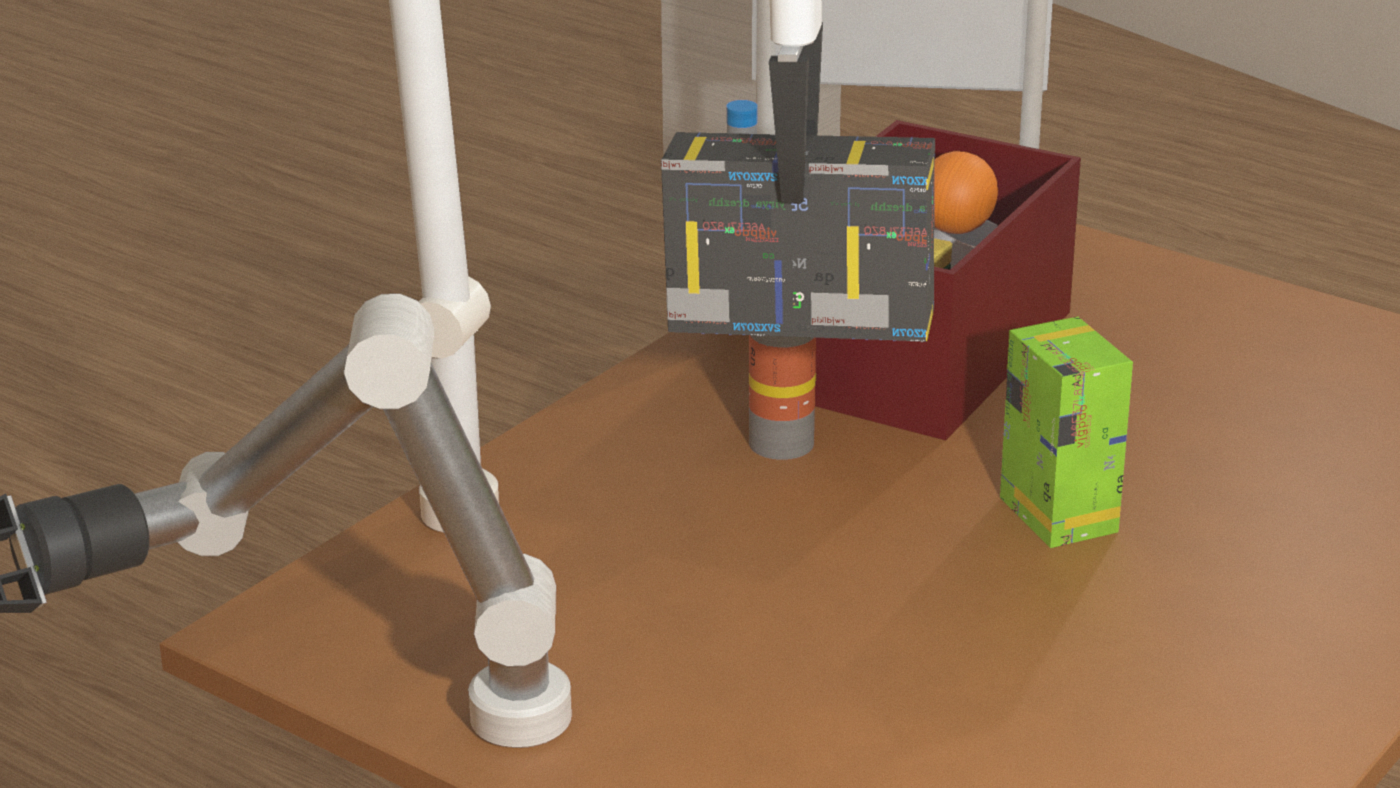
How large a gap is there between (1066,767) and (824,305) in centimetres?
39.7

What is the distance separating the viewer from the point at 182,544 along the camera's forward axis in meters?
2.02

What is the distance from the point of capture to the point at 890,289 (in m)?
1.96

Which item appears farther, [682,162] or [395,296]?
[682,162]

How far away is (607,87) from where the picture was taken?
16.879ft

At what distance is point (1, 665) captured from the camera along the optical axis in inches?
132.28

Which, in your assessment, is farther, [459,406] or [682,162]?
[459,406]

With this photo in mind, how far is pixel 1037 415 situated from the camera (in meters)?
2.16

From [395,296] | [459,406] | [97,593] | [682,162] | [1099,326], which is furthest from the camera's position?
[97,593]

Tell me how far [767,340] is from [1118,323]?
1.517ft

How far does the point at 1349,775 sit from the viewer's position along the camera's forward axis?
1.90m

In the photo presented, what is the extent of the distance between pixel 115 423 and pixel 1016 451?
2.08 meters

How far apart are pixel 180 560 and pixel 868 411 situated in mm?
1511

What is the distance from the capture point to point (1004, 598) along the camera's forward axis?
211.8 centimetres

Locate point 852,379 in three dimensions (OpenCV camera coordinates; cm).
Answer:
(14.2, -1.4, 237.5)

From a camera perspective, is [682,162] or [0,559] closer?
[682,162]

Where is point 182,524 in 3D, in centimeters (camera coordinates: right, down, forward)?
(-40.7, 10.3, 200.5)

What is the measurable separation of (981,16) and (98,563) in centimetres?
194.8

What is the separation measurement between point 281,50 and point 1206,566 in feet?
11.63

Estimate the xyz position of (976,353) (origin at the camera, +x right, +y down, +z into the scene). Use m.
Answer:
(0.257, -0.038, 2.369)

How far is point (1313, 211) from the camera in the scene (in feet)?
15.08

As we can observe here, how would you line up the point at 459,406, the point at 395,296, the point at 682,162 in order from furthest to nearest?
the point at 459,406
the point at 682,162
the point at 395,296

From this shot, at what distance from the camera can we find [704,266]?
1980mm
